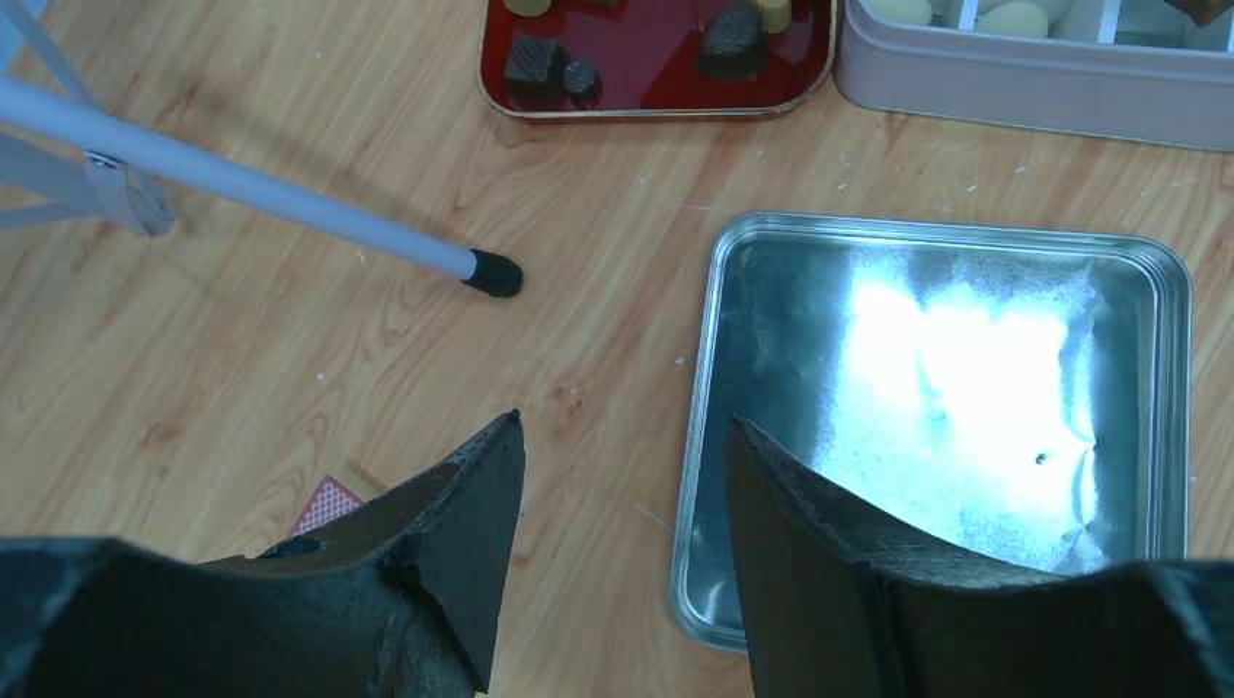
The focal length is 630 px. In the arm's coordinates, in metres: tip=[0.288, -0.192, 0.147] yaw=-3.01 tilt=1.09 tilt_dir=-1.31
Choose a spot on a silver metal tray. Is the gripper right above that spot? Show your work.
Silver metal tray: at (953, 356)
Going straight down, the gripper lands at: (692, 449)
Error right in the picture ≈ 0.110 m
Error up in the picture ≈ 0.039 m
Picture right, in the arm's axes = (cos(yaw), sin(yaw)) = (cos(-3.01), sin(-3.01)) = (-0.991, -0.131)
Picture up, in the arm's axes = (-sin(yaw), cos(yaw)) = (0.131, -0.991)
Move = error right × picture right + error up × picture up = 0.110 × (-0.991, -0.131) + 0.039 × (0.131, -0.991) = (-0.104, -0.053) m
New position = tip + move = (0.288, -0.192) + (-0.104, -0.053) = (0.184, -0.245) m
Length of the move = √((-0.104)² + (-0.053)²) = 0.117 m
Lined up (within 0.02 m)? 0.117 ≥ 0.02, so no
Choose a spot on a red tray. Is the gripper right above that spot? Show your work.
Red tray: at (641, 39)
Going straight down, the gripper lands at: (692, 449)
Error right in the picture ≈ -0.023 m
Error up in the picture ≈ 0.200 m
Picture right, in the arm's axes = (cos(yaw), sin(yaw)) = (cos(-3.01), sin(-3.01)) = (-0.991, -0.131)
Picture up, in the arm's axes = (-sin(yaw), cos(yaw)) = (0.131, -0.991)
Move = error right × picture right + error up × picture up = -0.023 × (-0.991, -0.131) + 0.200 × (0.131, -0.991) = (0.049, -0.195) m
New position = tip + move = (0.288, -0.192) + (0.049, -0.195) = (0.337, -0.387) m
Length of the move = √(0.049² + (-0.195)²) = 0.201 m
Lined up (within 0.02 m)? 0.201 ≥ 0.02, so no
